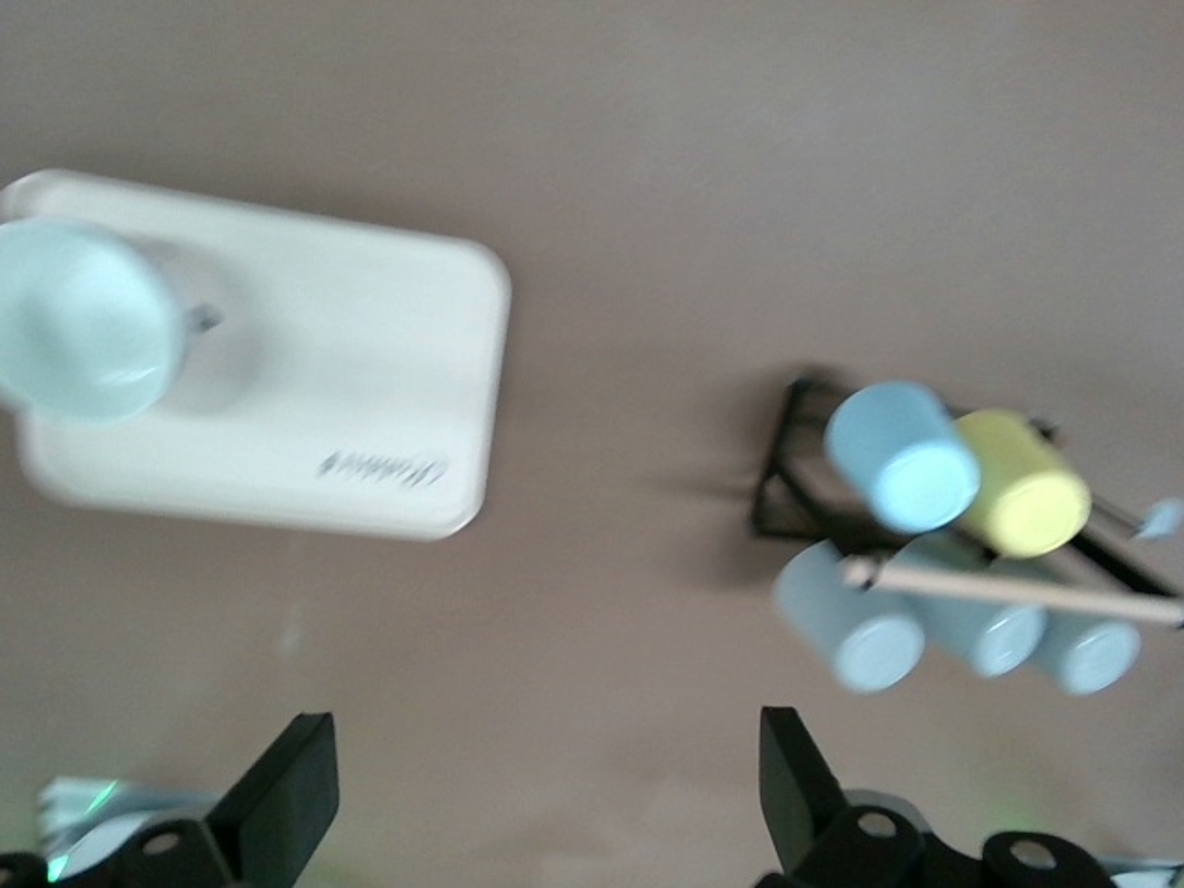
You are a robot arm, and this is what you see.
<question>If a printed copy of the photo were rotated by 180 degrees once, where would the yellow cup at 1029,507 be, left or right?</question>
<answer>left</answer>
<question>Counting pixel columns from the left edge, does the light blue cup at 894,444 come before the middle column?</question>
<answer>no</answer>
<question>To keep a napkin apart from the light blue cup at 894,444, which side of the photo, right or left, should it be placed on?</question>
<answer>left</answer>
